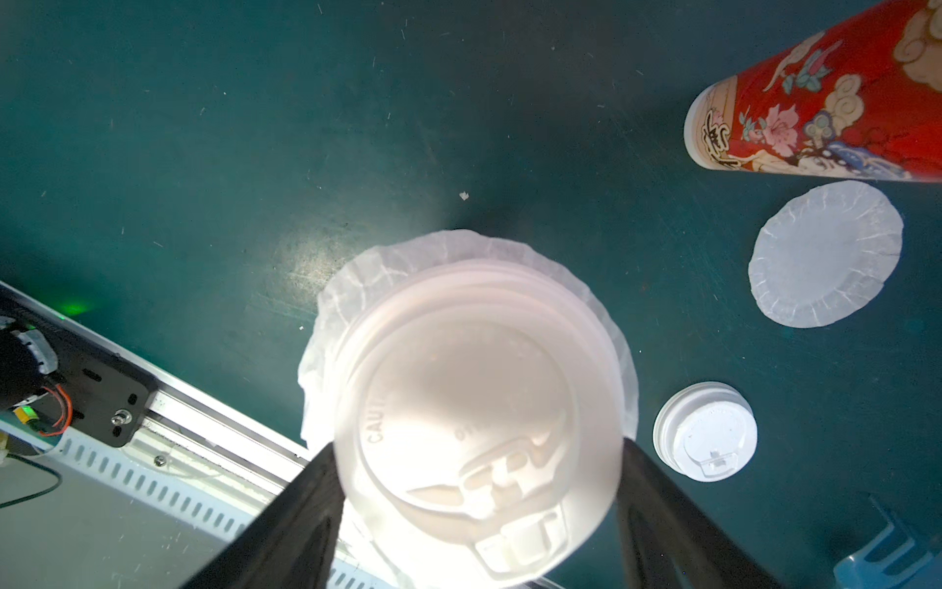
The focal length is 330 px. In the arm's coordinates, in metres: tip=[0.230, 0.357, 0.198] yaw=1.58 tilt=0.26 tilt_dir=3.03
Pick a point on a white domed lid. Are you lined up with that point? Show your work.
White domed lid: pixel (458, 397)
Spot straight below the gripper: (472, 470)
Error right in the image ~ -0.004 m
Error up in the image ~ 0.023 m
Image right, in the arm's axes = (cos(yaw), sin(yaw)) = (cos(1.58), sin(1.58)) = (-0.009, 1.000)
Image up, in the arm's axes = (-sin(yaw), cos(yaw)) = (-1.000, -0.009)
Move = error right * image right + error up * image up = -0.004 * (-0.009, 1.000) + 0.023 * (-1.000, -0.009) = (-0.023, -0.004) m
Target = tip + move = (0.230, 0.357) + (-0.023, -0.004) = (0.207, 0.353) m
Length of the move = sqrt((-0.023)**2 + (-0.004)**2) = 0.023 m
Lined up (within 0.02 m)? 0.023 >= 0.02, so no
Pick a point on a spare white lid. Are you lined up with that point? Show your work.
Spare white lid: pixel (706, 431)
Spot straight below the gripper: (472, 470)
Error right in the image ~ 0.222 m
Error up in the image ~ -0.116 m, ignoring height (the point only appears above the landing spot because of the viewpoint)
Image right, in the arm's axes = (cos(yaw), sin(yaw)) = (cos(1.58), sin(1.58)) = (-0.009, 1.000)
Image up, in the arm's axes = (-sin(yaw), cos(yaw)) = (-1.000, -0.009)
Move = error right * image right + error up * image up = 0.222 * (-0.009, 1.000) + (-0.116) * (-1.000, -0.009) = (0.114, 0.223) m
Target = tip + move = (0.230, 0.357) + (0.114, 0.223) = (0.344, 0.580) m
Length of the move = sqrt(0.114**2 + 0.223**2) = 0.250 m
Lined up (within 0.02 m)? 0.250 >= 0.02, so no
